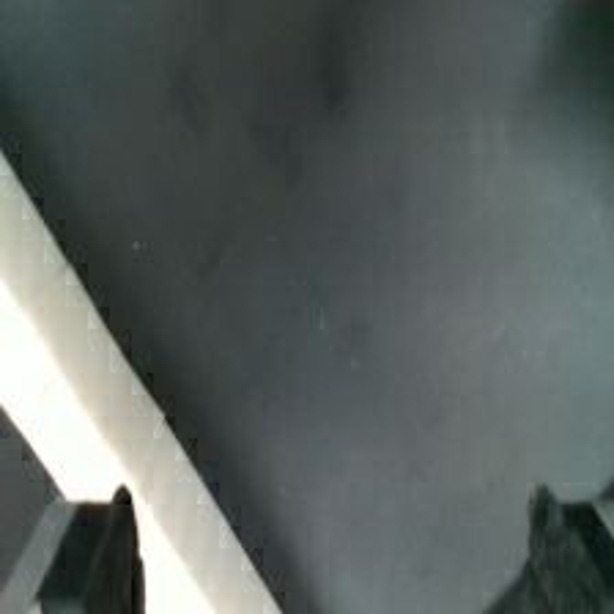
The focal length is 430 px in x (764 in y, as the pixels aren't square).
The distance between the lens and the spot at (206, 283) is 17 cm.
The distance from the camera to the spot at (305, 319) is 17 cm.
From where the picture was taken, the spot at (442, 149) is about 16 cm away.
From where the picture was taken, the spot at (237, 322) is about 17 cm away.
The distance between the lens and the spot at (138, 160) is 16 cm.
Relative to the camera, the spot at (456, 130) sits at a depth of 16 cm.
